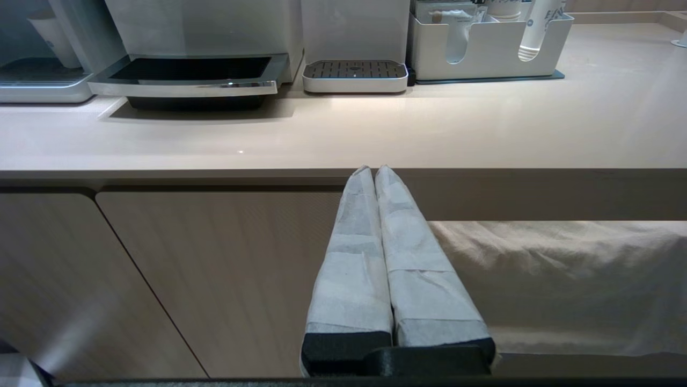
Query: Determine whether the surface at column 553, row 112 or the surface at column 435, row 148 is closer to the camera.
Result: surface at column 435, row 148
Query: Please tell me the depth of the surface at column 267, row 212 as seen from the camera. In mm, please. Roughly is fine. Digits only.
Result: 505
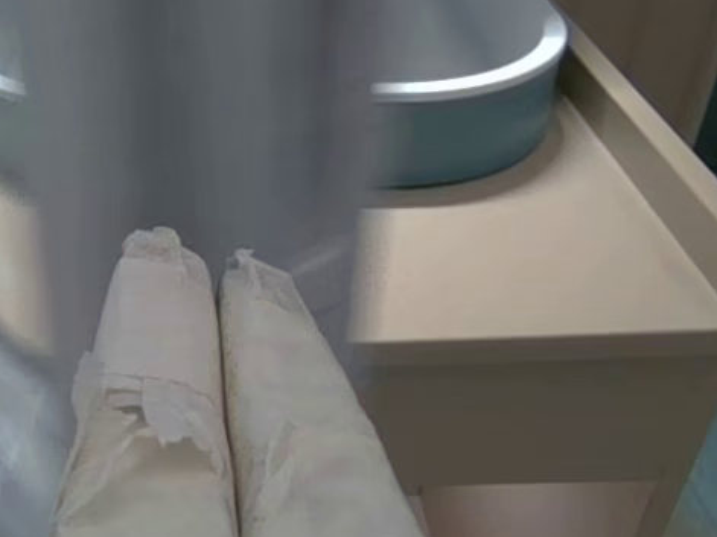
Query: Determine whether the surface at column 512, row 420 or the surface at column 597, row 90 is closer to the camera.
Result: surface at column 512, row 420
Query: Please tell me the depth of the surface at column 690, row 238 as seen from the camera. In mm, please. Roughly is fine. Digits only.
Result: 523
